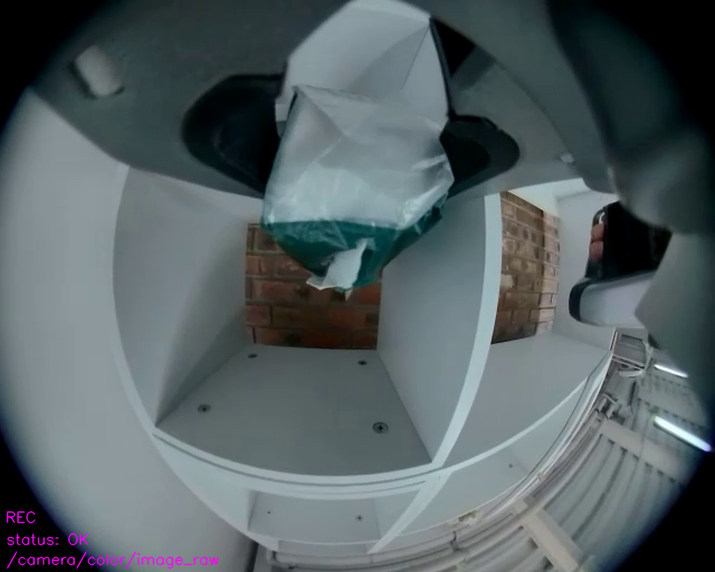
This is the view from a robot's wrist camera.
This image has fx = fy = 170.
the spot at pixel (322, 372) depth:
23.6 cm
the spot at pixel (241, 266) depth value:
27.4 cm
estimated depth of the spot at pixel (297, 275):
39.5 cm
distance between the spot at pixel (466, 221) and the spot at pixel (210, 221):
28.9 cm
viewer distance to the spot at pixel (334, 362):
27.0 cm
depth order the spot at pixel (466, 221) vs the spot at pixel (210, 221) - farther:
the spot at pixel (210, 221)
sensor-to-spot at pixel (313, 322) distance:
40.4 cm
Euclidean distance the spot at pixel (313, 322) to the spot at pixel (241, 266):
20.8 cm
